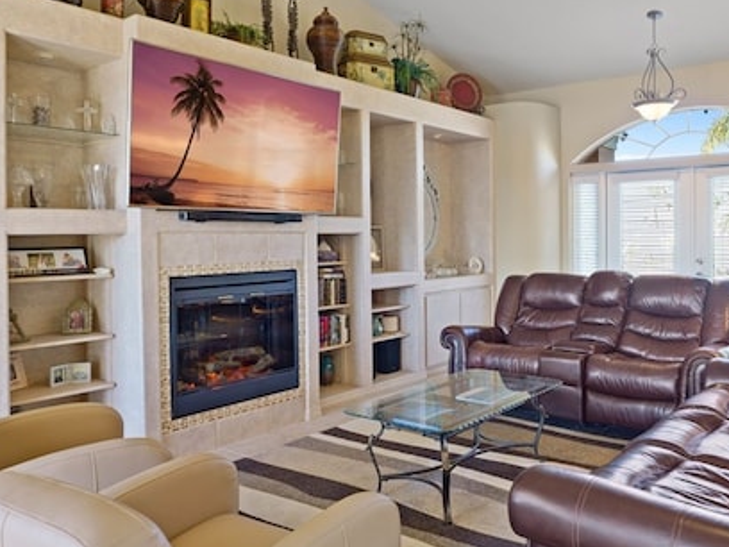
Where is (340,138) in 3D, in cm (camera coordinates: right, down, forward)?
(-18, -108, 523)

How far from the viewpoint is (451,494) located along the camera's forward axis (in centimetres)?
315

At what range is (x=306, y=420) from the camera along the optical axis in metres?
4.68

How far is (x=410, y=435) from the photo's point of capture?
4.14 m

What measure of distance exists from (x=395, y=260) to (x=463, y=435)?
2.16 meters

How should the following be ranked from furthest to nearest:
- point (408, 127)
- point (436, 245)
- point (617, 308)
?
point (436, 245), point (408, 127), point (617, 308)

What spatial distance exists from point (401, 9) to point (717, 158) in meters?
3.27

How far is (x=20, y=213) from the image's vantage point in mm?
3448

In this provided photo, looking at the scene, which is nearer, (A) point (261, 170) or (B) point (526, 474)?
(B) point (526, 474)

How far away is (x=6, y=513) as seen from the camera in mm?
1226

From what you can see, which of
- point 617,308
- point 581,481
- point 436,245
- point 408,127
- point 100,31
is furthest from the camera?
point 436,245

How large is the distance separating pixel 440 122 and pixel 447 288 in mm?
1559

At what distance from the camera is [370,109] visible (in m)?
5.26

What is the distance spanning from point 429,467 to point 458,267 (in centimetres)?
359

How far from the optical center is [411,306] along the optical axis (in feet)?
19.2

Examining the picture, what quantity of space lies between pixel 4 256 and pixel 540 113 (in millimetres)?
5022

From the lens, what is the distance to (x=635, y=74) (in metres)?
6.14

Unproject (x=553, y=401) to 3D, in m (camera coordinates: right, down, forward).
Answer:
(1.22, 0.82, 4.16)

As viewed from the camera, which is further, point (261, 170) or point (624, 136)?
point (624, 136)

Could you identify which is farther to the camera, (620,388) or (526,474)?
(620,388)

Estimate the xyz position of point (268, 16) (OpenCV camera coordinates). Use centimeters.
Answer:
(-67, -181, 462)

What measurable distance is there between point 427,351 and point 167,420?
2.66 metres

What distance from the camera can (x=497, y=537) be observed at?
270 centimetres
